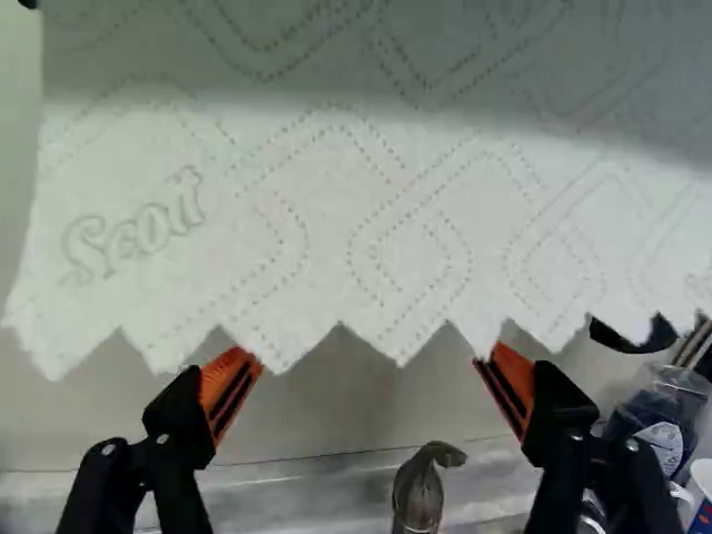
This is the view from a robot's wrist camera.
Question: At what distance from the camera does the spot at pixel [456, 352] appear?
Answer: about 0.327 m

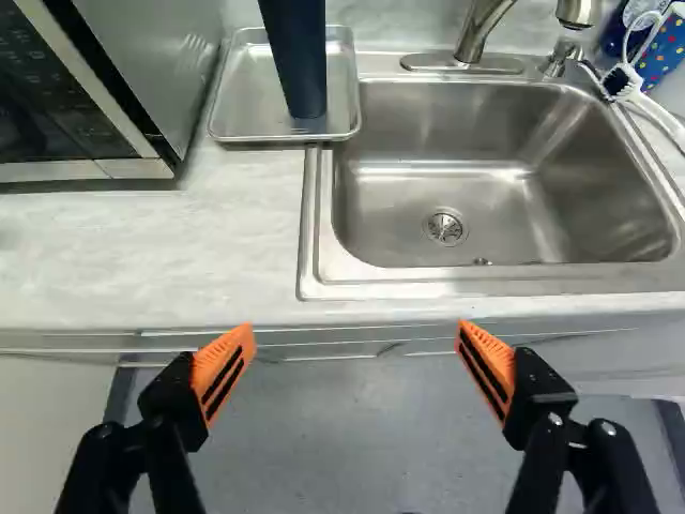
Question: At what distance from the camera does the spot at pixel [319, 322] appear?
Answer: about 0.316 m

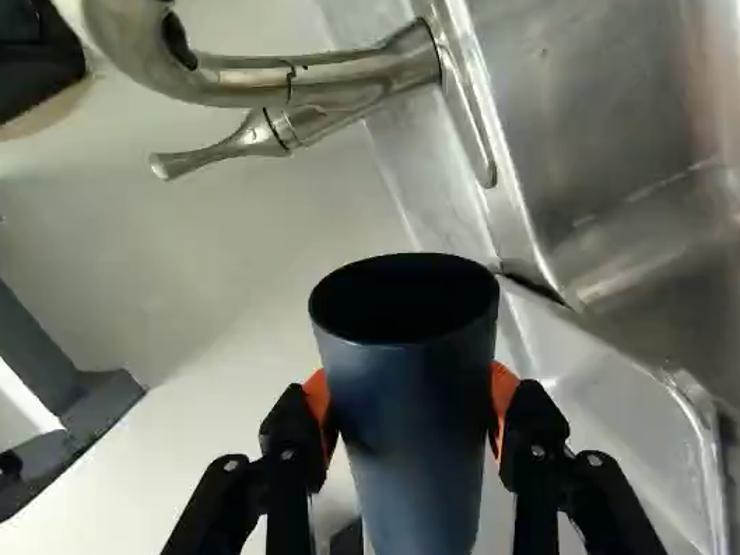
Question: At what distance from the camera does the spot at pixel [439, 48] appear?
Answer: about 0.295 m

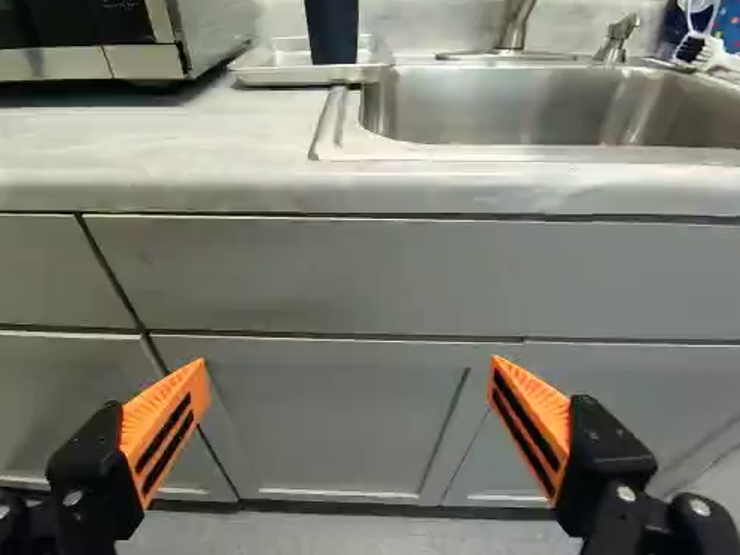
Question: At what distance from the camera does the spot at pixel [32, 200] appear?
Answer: about 0.295 m

